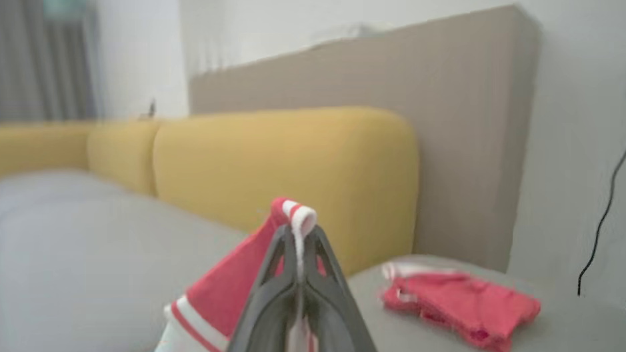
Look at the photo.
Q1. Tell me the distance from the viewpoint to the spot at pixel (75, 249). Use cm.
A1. 72.7cm

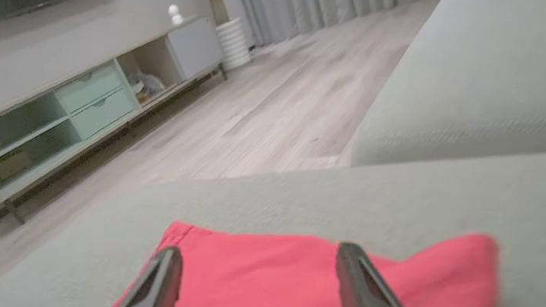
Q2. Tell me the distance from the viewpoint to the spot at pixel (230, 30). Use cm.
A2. 331.9cm

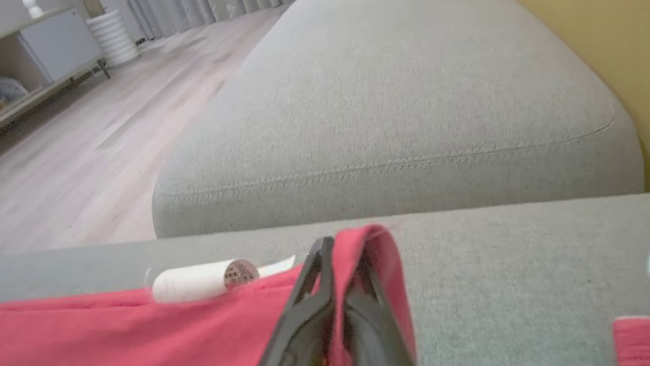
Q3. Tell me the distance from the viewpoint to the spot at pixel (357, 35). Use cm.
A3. 60.6cm

